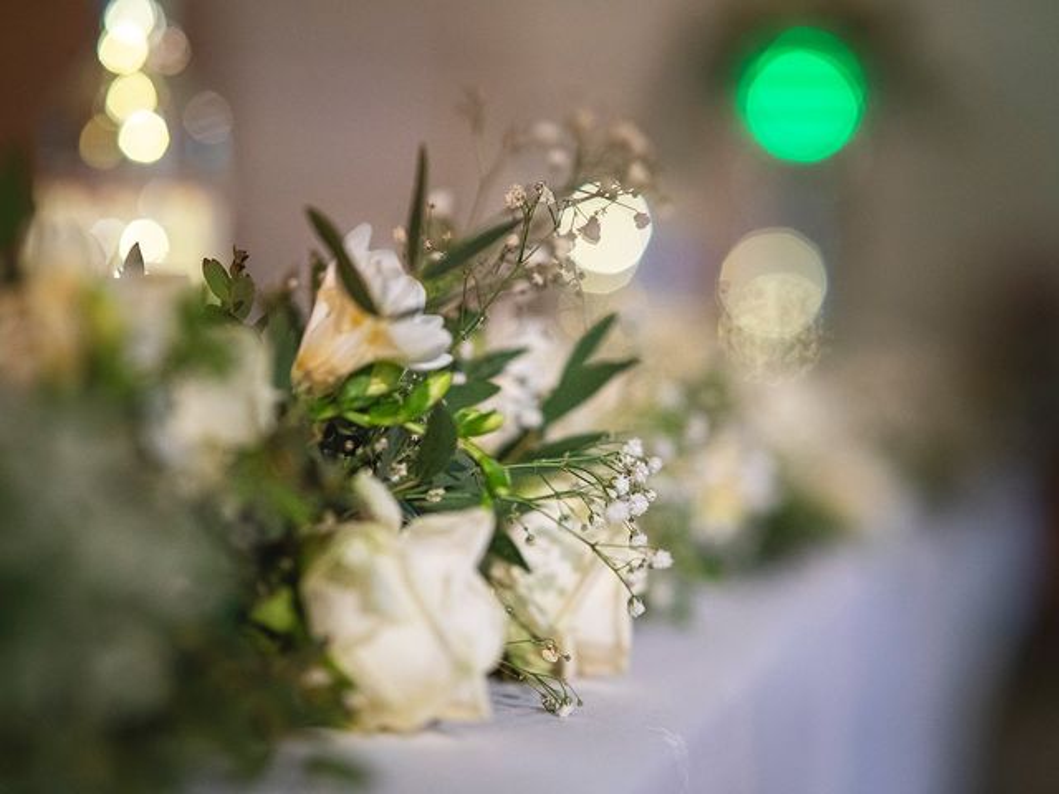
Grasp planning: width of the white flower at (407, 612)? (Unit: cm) 5.0 centimeters or so.
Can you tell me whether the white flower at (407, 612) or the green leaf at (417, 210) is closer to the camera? Going with the white flower.
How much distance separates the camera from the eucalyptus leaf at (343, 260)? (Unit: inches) Estimated at 22.6 inches.
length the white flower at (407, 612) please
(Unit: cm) It measures roughly 7.1 centimeters.
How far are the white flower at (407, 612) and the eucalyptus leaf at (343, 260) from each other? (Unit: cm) roughly 10.1 centimeters
